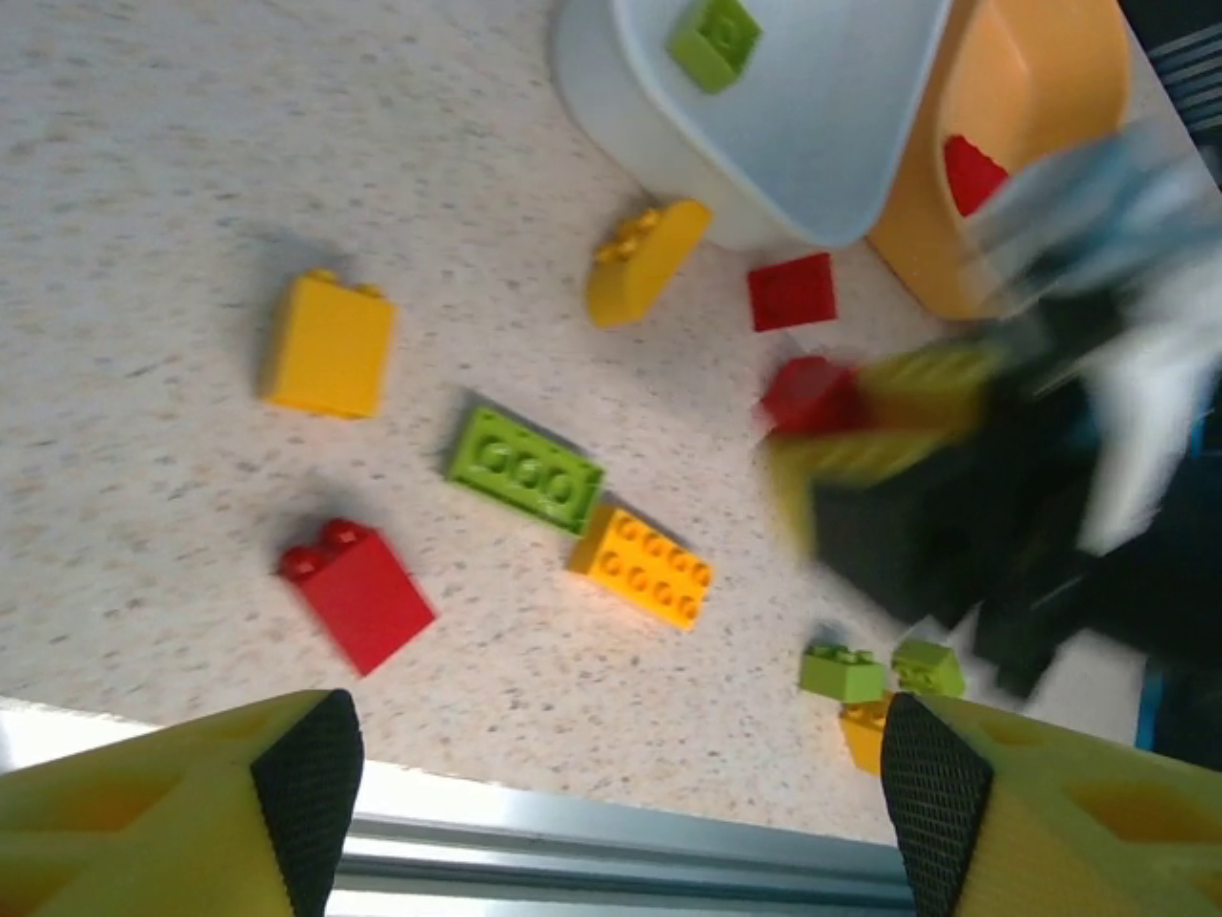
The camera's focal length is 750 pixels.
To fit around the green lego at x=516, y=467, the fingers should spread 30 mm.
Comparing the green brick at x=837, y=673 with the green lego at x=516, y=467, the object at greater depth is the green brick.
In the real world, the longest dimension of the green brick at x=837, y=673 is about 44 mm.
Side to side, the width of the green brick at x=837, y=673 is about 26 mm.
